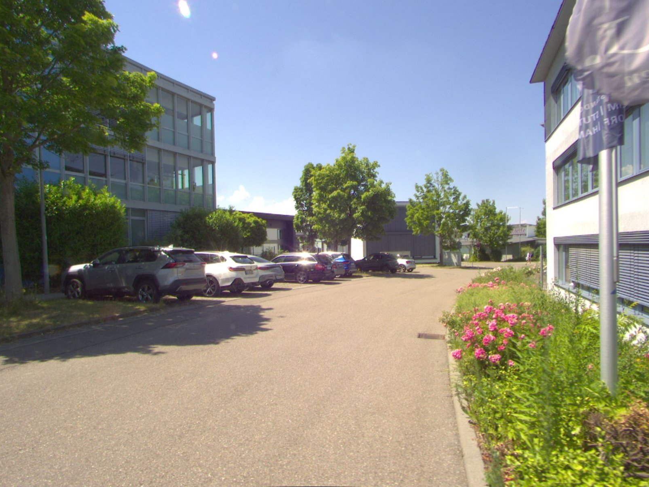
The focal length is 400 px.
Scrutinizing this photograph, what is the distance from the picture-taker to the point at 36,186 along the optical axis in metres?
14.3

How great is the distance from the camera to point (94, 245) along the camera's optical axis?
1554 centimetres

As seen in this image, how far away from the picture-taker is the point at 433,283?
23.4 metres

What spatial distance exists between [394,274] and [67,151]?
24.2m

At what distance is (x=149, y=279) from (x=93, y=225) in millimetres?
5841

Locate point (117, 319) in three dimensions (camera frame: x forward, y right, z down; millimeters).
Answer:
(8652, -4579, 1613)

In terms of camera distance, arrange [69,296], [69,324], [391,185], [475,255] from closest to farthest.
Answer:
[69,324]
[69,296]
[391,185]
[475,255]

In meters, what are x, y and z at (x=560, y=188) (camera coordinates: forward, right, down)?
(17.95, 10.39, -2.31)

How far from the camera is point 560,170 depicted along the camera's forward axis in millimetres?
17867

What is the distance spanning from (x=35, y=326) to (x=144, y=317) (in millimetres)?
2406

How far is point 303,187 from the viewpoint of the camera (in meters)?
32.8

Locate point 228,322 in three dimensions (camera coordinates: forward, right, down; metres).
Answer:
(8.90, -2.17, 1.71)

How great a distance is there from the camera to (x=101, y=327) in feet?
25.7

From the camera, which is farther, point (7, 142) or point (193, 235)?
point (193, 235)

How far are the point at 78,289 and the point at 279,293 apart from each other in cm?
674

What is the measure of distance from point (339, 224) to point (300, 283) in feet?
32.3

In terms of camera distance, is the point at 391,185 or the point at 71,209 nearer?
the point at 71,209

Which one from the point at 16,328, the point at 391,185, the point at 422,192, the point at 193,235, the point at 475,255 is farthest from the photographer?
the point at 475,255

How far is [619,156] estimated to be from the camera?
3.23m

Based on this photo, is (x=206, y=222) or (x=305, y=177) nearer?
(x=206, y=222)

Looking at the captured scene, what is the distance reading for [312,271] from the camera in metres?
19.7

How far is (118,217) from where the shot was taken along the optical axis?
1608cm

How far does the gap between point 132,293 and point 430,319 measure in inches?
322
